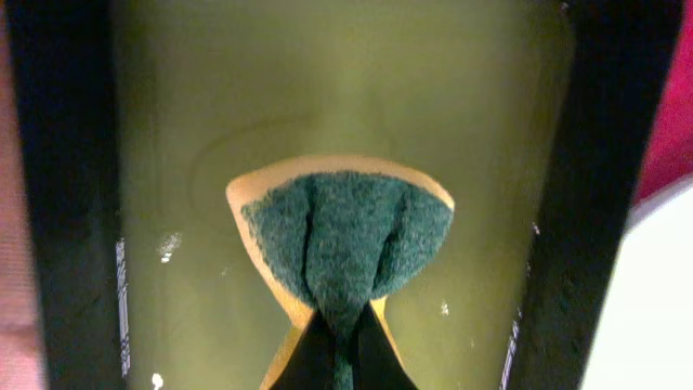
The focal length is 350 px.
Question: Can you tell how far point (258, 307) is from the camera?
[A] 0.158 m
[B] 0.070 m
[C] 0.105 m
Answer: A

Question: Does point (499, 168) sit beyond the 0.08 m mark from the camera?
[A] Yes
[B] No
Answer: A

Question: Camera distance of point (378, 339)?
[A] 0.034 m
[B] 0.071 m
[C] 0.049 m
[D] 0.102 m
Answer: B

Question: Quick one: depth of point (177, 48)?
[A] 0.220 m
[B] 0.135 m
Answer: B

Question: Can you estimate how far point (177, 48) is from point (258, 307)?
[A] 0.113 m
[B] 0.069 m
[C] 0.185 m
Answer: A

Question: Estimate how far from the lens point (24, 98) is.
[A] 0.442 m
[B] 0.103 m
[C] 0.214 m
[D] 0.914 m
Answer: B

